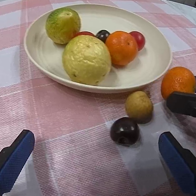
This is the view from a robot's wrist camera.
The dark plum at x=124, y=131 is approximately 2.4 cm in width.
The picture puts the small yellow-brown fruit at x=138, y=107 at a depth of 12.8 cm.
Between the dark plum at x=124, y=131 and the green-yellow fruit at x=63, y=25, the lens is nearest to the dark plum.
